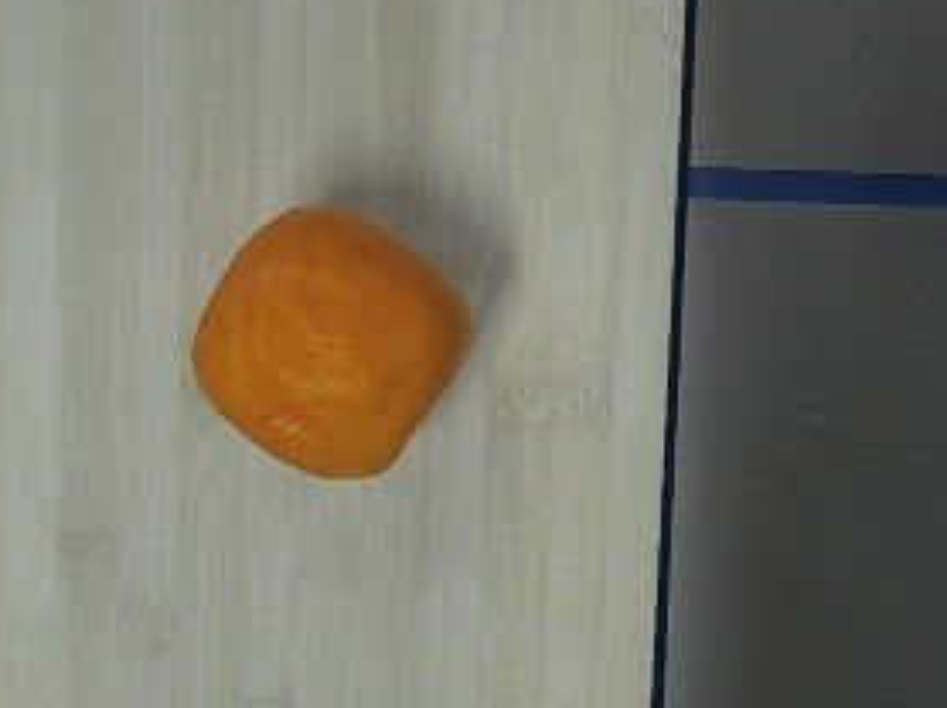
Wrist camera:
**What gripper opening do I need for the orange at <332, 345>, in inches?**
2.7 in

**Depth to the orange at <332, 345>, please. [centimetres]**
42.7 cm

